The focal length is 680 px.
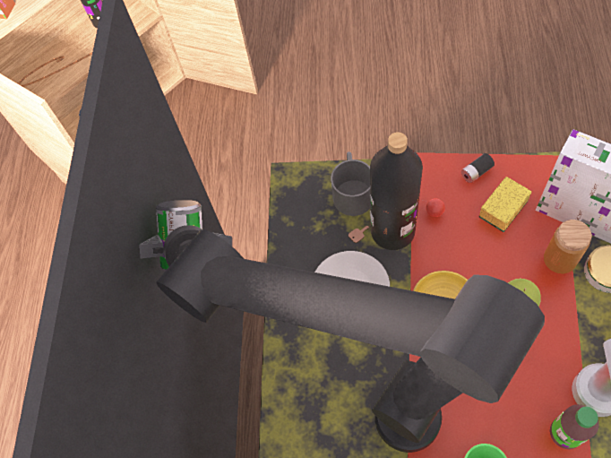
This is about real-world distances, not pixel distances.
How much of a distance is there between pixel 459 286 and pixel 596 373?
0.916 feet

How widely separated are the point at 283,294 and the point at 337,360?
0.483 metres

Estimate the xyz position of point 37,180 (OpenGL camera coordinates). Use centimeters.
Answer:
(-90.7, 16.3, -230.5)

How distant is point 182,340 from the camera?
4.403 feet

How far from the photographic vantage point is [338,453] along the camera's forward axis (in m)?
1.166

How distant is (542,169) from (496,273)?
0.255 metres

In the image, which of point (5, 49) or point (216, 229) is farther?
point (5, 49)

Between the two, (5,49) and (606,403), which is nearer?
(606,403)

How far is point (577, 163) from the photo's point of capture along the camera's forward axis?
116.1 cm

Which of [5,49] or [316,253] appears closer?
[316,253]

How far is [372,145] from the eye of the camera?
2.248 metres

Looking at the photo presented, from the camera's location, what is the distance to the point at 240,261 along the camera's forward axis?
86.7 cm

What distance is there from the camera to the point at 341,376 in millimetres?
1227

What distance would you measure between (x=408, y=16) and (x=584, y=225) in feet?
4.953

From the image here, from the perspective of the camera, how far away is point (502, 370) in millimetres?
631

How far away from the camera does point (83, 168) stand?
89.7 cm

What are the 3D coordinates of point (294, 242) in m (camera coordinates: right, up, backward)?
(-0.022, -0.027, -1.361)
